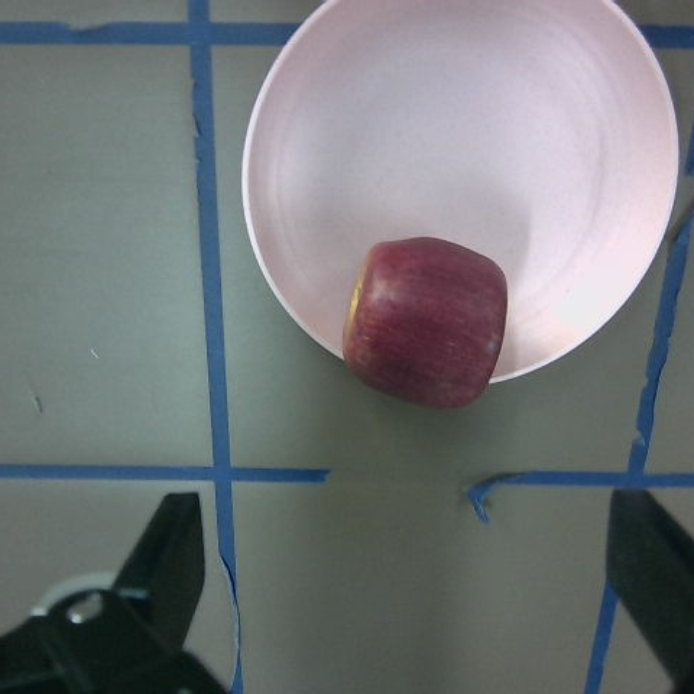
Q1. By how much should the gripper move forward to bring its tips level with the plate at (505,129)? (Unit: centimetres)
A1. About 18.6 centimetres

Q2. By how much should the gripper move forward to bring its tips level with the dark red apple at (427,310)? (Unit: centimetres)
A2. About 12.6 centimetres

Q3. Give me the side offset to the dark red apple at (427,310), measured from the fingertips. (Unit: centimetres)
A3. 1.5 centimetres right

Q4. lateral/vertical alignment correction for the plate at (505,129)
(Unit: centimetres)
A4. 5.5 centimetres right, 10.5 centimetres up

